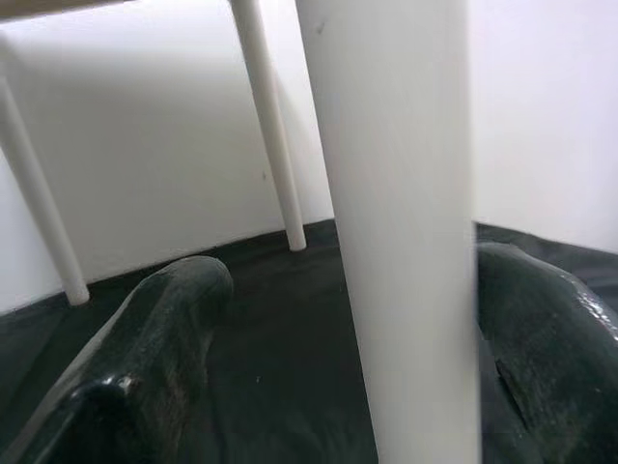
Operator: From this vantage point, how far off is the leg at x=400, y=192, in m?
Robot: 0.082
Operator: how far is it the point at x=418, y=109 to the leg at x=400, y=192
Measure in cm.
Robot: 1.7
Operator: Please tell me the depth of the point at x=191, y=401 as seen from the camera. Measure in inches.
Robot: 2.9
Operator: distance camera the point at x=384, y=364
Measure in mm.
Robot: 94
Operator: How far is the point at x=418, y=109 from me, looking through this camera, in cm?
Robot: 7.6
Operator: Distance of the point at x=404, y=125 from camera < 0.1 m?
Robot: yes
